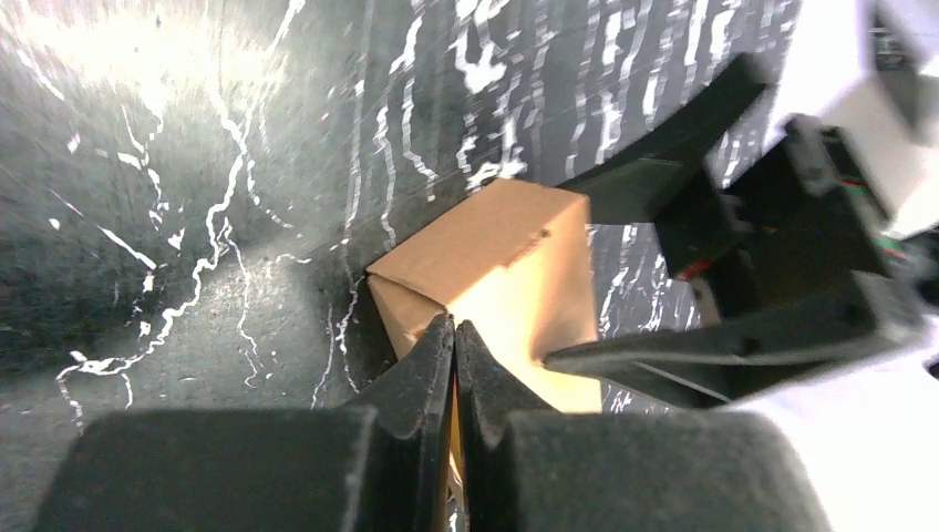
How far is the box seen at 491,266 displaced sideways from the gripper fingers?
Estimate: 0.6 inches to the right.
